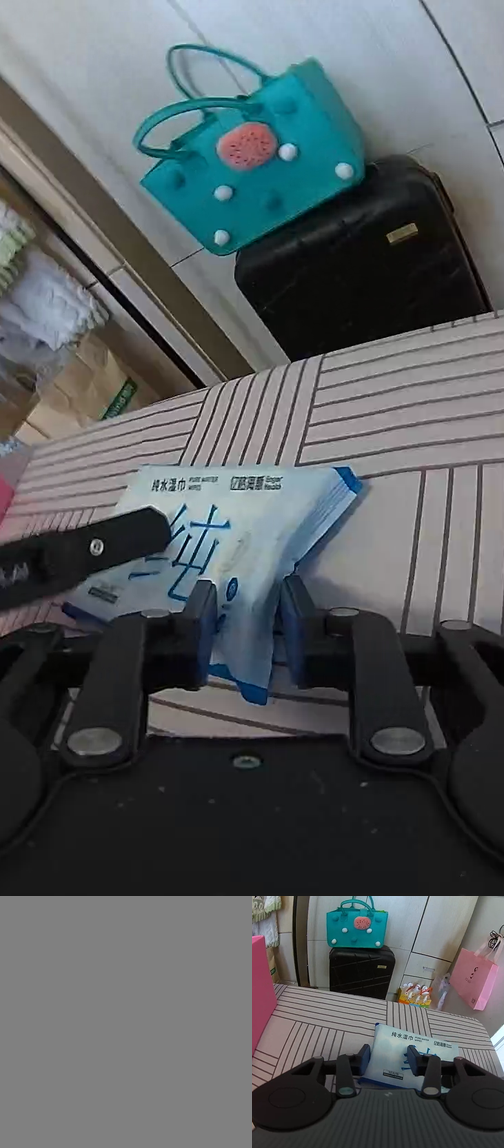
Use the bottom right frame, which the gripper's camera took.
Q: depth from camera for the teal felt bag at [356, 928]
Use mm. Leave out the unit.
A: 575
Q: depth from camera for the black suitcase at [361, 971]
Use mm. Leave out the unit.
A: 727
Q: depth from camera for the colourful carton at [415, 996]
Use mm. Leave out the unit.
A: 1030
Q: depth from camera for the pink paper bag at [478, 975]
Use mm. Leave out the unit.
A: 582
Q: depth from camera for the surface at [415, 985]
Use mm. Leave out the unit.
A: 1080
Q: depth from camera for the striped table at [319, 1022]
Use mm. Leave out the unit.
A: 187
